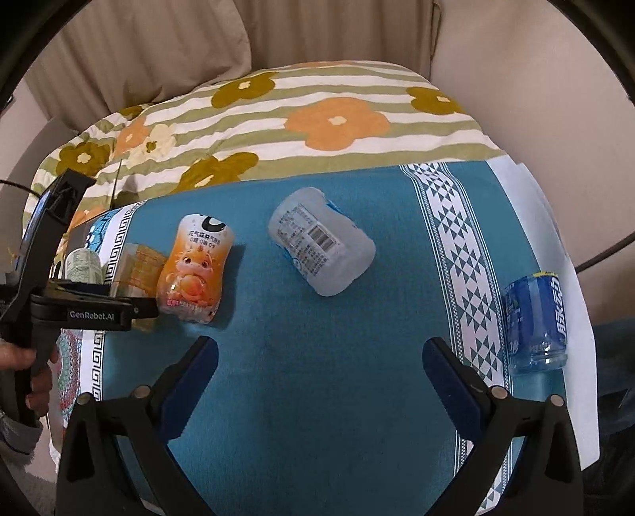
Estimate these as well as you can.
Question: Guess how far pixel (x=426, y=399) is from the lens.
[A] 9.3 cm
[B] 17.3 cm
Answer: B

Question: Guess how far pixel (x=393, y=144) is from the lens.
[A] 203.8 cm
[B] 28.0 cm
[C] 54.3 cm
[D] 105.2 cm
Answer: C

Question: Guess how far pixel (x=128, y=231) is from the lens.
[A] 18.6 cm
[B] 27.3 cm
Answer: B

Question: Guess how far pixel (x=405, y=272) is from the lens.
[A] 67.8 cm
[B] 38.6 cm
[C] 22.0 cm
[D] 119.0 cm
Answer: C

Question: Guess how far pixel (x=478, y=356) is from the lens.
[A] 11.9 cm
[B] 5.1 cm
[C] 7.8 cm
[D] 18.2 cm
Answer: D

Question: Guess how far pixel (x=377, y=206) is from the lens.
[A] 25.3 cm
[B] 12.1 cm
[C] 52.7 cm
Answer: A

